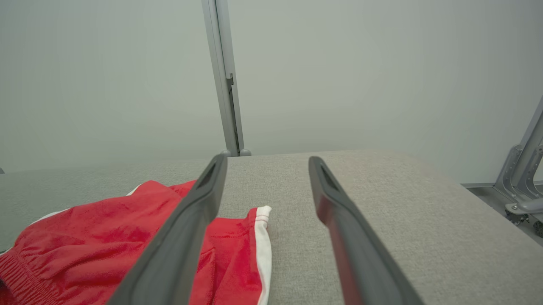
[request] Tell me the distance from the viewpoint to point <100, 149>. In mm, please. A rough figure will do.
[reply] 740 mm.
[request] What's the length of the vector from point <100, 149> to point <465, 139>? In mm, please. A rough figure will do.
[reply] 1302 mm.
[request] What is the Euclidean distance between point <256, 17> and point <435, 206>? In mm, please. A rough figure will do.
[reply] 588 mm.
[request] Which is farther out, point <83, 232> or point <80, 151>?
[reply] Point <80, 151>.
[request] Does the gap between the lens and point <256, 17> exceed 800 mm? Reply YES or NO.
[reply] NO.
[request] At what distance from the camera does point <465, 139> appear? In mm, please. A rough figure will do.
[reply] 700 mm.
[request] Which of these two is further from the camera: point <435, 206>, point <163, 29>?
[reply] Point <163, 29>.
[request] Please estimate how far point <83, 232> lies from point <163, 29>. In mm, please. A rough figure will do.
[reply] 579 mm.
